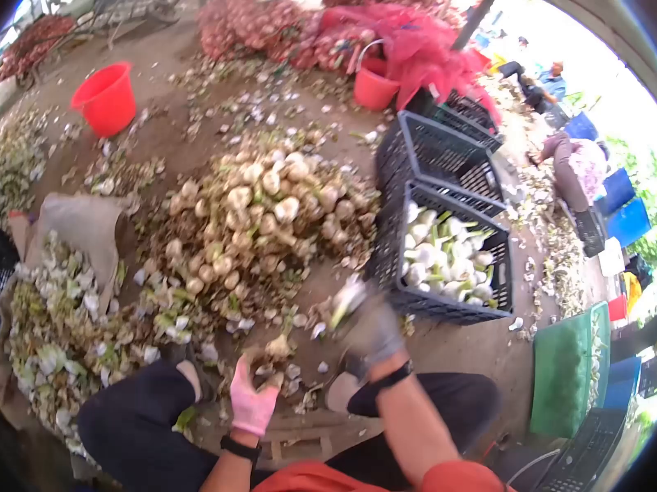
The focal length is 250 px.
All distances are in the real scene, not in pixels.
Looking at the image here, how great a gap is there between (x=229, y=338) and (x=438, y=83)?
1225 millimetres

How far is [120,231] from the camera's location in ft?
1.983

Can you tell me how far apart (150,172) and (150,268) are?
1.219ft

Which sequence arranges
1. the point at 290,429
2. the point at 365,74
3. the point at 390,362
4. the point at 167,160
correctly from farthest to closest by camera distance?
the point at 365,74 > the point at 167,160 > the point at 290,429 > the point at 390,362

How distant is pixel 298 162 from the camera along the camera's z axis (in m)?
0.669

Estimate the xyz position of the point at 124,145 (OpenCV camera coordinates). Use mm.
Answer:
(-852, -421, 733)

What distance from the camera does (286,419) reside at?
565 millimetres

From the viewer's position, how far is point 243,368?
34.0 centimetres

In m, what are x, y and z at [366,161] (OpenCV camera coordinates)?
(0.150, -0.329, 0.943)

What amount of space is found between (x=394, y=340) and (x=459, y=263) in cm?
39.8

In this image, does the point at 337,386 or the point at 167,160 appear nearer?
the point at 337,386

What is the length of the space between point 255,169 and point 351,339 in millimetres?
460

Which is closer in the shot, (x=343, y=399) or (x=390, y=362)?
(x=390, y=362)

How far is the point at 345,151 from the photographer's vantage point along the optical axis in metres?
0.940

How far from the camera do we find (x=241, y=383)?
31.9 centimetres

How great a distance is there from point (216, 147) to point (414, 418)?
980mm

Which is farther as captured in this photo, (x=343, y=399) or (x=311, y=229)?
(x=311, y=229)

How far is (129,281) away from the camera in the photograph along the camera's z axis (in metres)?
0.581

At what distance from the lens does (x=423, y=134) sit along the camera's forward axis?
892 mm

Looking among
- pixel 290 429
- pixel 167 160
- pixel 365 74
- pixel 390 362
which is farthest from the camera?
pixel 365 74

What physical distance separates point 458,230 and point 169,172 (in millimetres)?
978

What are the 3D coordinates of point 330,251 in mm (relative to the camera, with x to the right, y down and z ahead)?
(7, 18, 753)

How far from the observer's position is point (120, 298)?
1.779ft
